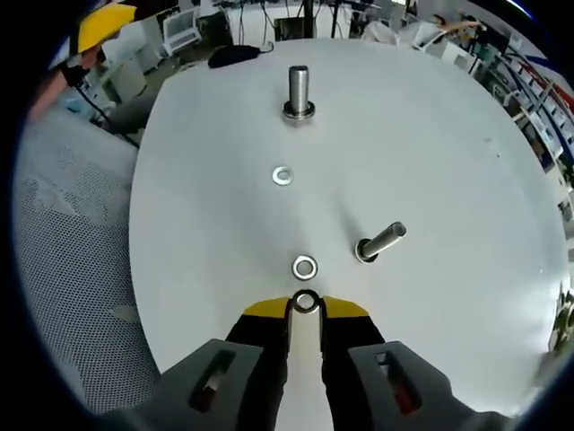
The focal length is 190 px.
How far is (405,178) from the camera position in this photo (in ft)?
0.57

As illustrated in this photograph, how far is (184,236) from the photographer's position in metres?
0.15

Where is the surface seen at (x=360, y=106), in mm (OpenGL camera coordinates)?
(81, 144, -216)

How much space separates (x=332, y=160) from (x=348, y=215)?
59mm

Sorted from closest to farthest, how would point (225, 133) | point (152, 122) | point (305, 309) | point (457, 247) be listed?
point (305, 309) → point (457, 247) → point (225, 133) → point (152, 122)

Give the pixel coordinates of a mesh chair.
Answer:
[63, 242]

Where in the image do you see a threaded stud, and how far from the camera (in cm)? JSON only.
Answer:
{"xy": [298, 88], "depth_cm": 15.5}

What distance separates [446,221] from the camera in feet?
0.51

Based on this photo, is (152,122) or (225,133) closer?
(225,133)

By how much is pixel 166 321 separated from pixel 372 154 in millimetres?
262

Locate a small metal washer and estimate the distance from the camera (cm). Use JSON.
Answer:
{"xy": [305, 300], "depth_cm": 12.7}

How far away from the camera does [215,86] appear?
244 millimetres

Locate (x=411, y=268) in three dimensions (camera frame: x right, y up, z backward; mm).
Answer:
(96, -47, -140)

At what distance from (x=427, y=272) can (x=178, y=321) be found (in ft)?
0.73

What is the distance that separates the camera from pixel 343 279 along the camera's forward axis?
138 mm

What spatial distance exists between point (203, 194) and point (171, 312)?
0.380 ft

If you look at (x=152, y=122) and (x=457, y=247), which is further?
(x=152, y=122)

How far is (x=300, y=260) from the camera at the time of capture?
0.14m

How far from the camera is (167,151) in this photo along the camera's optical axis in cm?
19.0

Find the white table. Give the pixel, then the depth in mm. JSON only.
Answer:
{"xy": [448, 162], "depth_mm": 186}

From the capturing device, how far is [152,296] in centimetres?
12.7
